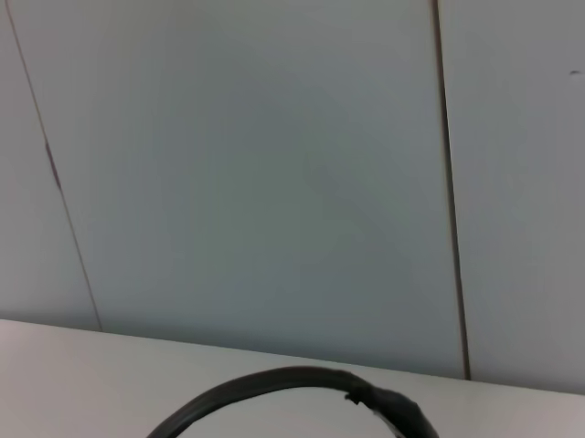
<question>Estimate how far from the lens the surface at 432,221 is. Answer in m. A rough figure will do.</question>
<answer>0.38 meters</answer>
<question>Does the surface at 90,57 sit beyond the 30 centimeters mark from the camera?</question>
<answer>Yes</answer>
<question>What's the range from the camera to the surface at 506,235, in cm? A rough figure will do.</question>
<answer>36 centimeters</answer>
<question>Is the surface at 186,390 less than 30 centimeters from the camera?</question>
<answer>No</answer>
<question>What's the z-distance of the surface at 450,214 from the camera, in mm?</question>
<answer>376 millimeters</answer>
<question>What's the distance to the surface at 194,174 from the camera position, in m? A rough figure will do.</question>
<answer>0.47 meters</answer>
